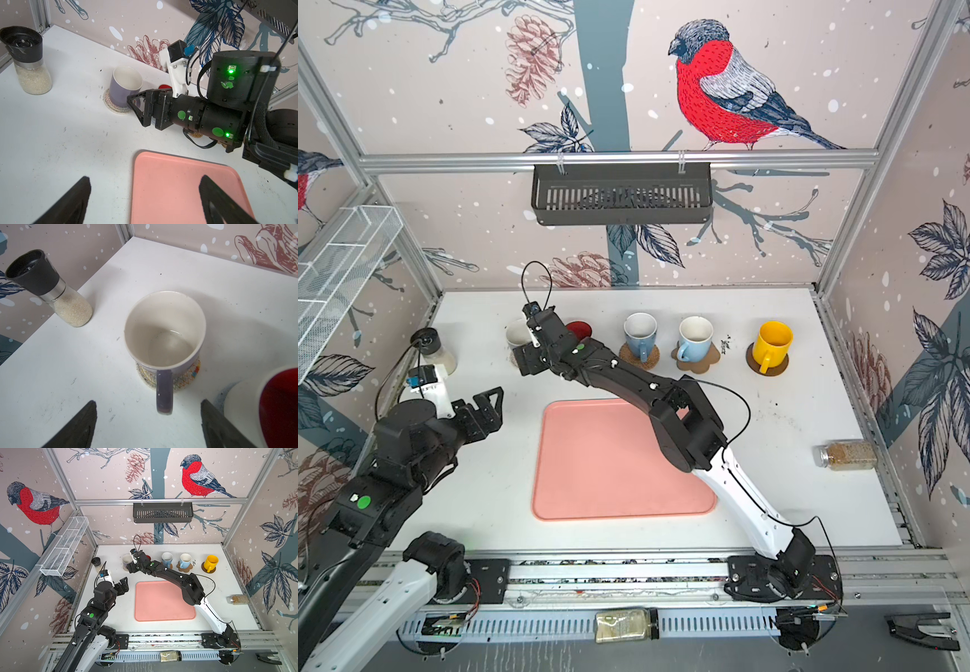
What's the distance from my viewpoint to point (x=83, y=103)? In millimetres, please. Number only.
349
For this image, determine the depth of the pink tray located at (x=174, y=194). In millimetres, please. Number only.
329
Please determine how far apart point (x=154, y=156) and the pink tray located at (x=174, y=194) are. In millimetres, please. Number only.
99
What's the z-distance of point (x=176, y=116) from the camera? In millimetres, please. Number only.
226
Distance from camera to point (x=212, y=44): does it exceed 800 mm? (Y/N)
N
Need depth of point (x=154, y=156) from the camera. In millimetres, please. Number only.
356
